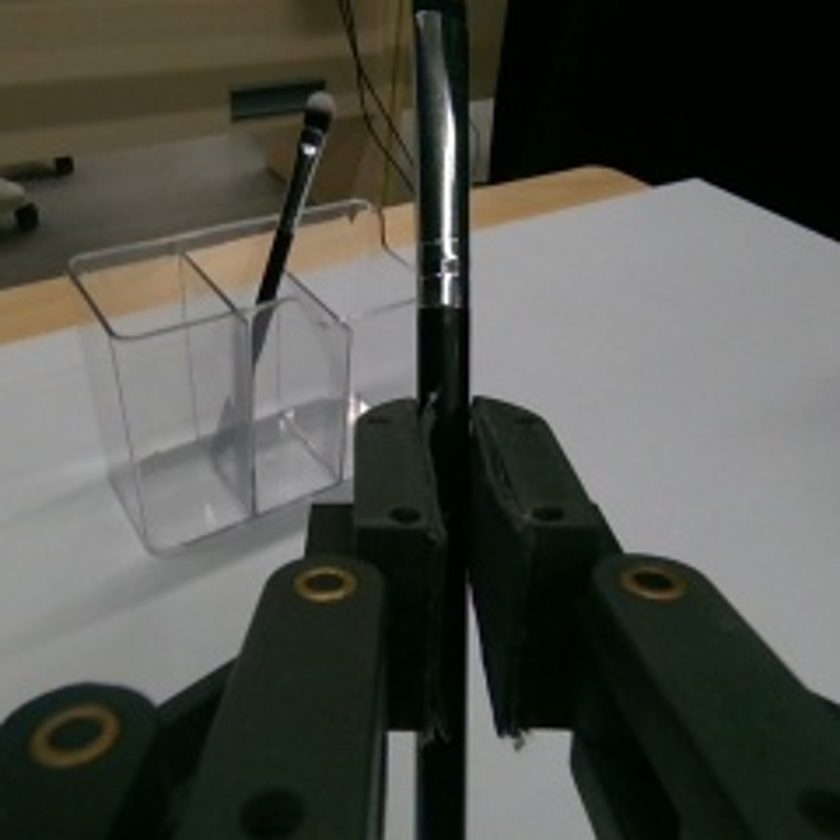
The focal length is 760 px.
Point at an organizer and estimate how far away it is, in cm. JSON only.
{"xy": [225, 428], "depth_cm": 27.3}
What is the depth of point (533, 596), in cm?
8.0
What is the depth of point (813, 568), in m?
0.31
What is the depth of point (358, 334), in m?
0.28
